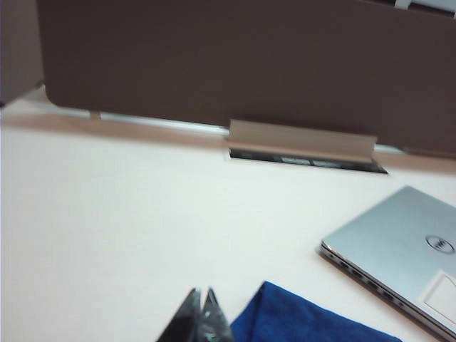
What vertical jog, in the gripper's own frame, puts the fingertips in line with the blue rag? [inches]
Looks like 8.6 inches down.
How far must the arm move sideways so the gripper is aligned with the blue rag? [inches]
Roughly 2.0 inches to the right.
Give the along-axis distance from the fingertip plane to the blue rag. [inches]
About 6.3 inches along the axis.
